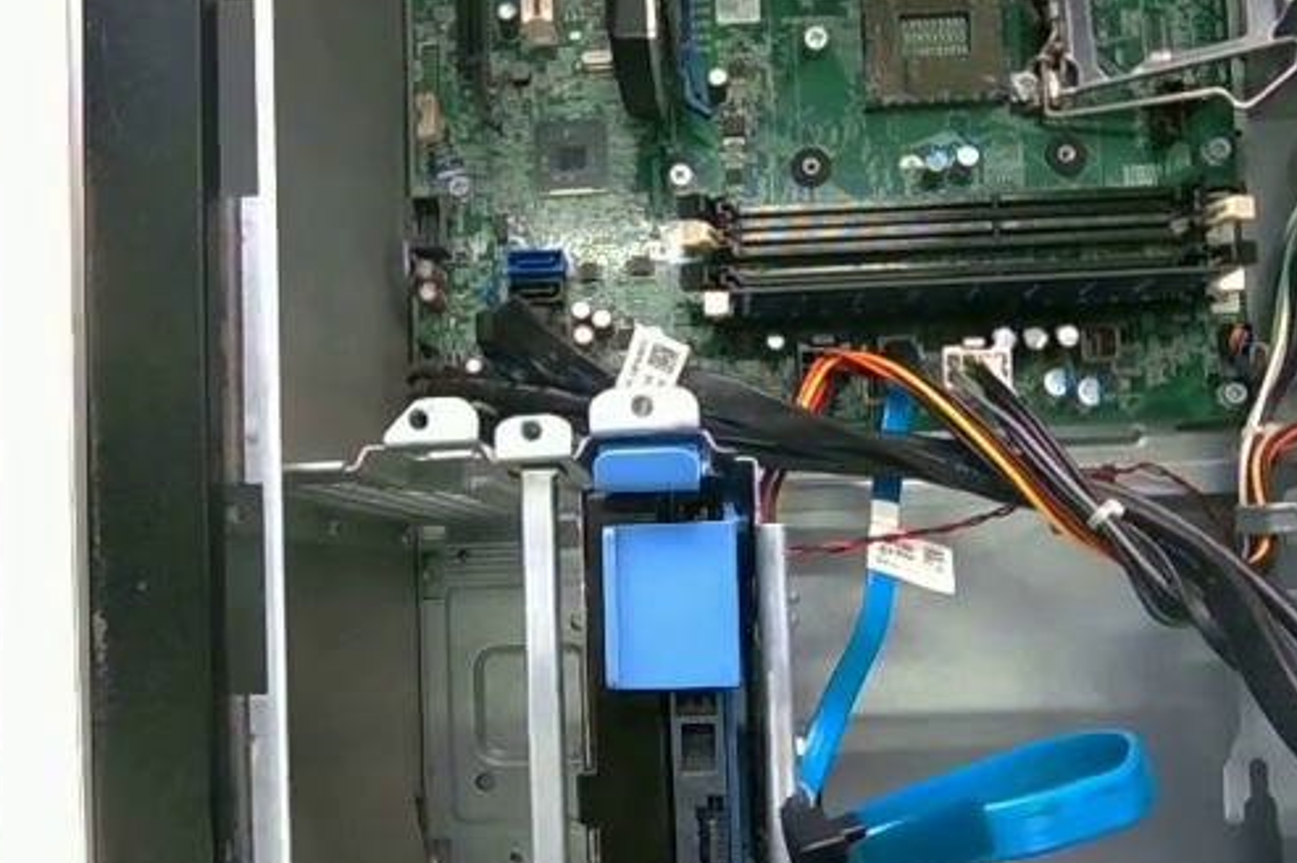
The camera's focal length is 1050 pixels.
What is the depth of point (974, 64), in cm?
30.7
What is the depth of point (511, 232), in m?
0.311
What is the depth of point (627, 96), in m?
0.275
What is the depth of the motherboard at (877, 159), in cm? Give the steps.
True size ≈ 24.4 cm
Endpoints: (414, 159), (1240, 159)
Size in the image = 1240 - 414 = 826 px
Depth = focal length * true size / size in the image = 1050 * 24.4 / 826 = 31.0 cm
